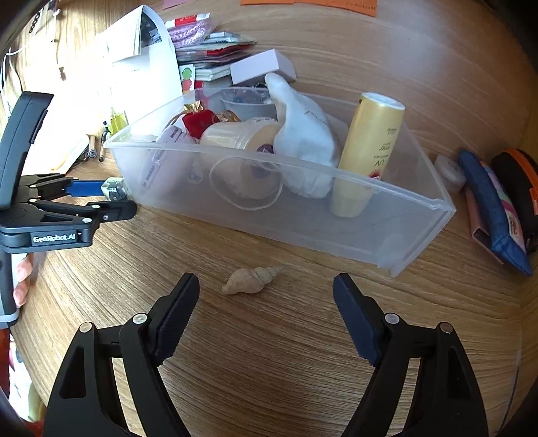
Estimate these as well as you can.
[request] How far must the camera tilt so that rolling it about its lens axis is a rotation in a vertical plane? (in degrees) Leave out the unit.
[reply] 48
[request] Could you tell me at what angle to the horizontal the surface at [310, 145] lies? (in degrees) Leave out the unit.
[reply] 71
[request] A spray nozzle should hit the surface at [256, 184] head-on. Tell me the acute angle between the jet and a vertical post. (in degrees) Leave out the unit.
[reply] 83
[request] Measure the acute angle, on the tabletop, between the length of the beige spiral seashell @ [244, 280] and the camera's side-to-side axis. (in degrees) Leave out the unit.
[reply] 17
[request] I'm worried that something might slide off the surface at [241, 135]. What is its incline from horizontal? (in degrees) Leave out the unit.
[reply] 25
